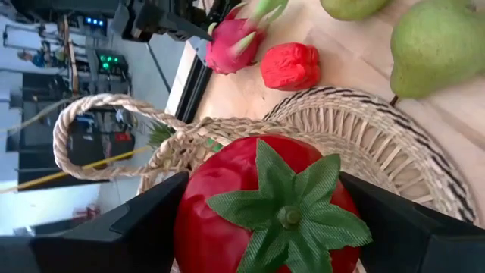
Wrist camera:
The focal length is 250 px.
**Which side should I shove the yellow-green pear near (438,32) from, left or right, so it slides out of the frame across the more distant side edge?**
Right

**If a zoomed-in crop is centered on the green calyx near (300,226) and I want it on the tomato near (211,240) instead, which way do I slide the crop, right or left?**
Left

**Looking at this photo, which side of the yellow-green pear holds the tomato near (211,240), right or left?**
Left

